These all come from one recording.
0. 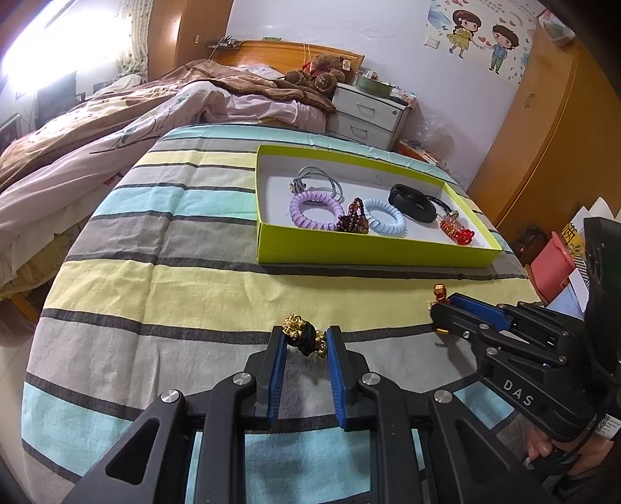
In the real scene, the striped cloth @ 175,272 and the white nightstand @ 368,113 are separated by 130.6 cm, point to point.
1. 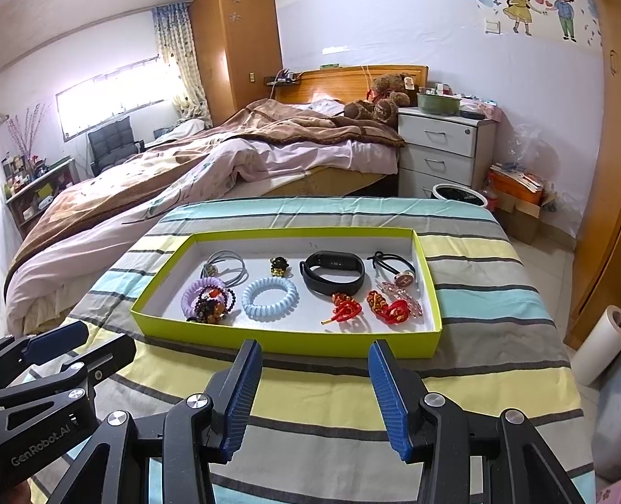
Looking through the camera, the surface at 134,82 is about 207.6 cm away.
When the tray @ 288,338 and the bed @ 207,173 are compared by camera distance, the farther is the bed.
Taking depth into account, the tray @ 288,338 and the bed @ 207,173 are 69.5 cm apart.
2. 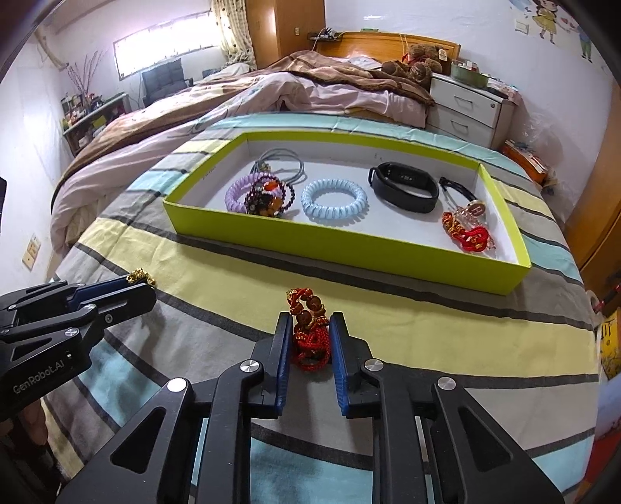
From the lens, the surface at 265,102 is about 62.5 cm away.
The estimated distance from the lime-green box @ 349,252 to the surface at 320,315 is 4.5 cm.
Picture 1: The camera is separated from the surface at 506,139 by 114.0 cm.
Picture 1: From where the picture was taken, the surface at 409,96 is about 129.2 cm away.
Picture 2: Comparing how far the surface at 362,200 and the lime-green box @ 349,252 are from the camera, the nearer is the lime-green box @ 349,252.
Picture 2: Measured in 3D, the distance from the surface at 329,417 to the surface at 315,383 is 2.0 cm.
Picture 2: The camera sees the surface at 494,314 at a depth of 12.5 cm.
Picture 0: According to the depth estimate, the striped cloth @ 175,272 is 14.3 cm from the camera.
